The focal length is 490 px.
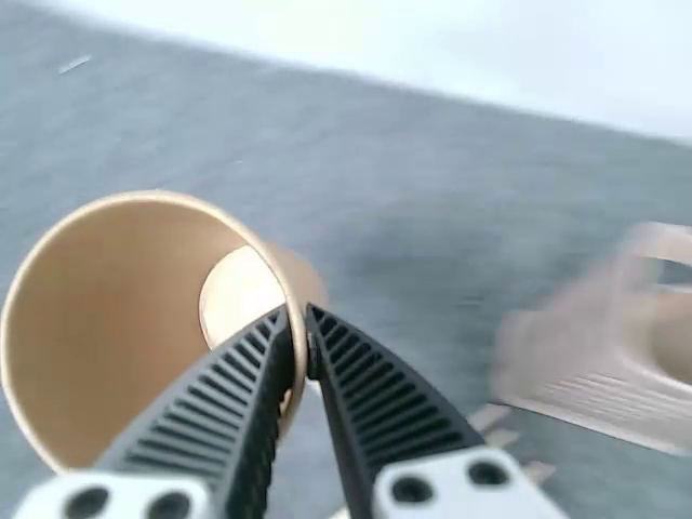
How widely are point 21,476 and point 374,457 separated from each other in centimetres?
35.1

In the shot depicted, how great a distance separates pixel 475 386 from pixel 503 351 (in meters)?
0.032

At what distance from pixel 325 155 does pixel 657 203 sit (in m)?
0.266

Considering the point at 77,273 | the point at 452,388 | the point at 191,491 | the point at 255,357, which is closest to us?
the point at 191,491

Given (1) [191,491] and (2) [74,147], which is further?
(2) [74,147]

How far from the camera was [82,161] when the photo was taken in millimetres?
426

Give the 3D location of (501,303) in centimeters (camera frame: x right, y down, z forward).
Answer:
(11.4, 2.9, 35.7)

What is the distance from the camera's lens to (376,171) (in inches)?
15.63

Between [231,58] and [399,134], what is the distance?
0.570 feet

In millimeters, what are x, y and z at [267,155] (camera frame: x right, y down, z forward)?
(-65, -91, 409)

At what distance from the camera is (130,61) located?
1.491ft

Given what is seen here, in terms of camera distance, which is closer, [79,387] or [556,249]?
[79,387]

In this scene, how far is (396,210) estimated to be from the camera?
0.384 meters

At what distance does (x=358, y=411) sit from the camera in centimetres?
9.4

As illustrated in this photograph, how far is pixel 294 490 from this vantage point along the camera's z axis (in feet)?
1.028

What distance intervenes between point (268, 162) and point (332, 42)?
134 mm

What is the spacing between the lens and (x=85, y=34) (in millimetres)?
471

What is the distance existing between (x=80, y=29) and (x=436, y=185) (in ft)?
1.235

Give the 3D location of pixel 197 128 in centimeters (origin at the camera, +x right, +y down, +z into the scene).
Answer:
(-12.8, -11.8, 42.5)

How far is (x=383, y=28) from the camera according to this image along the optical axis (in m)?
0.423

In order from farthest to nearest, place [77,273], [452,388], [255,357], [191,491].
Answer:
[452,388]
[77,273]
[255,357]
[191,491]

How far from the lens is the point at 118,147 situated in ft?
1.400

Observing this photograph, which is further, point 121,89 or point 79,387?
point 121,89
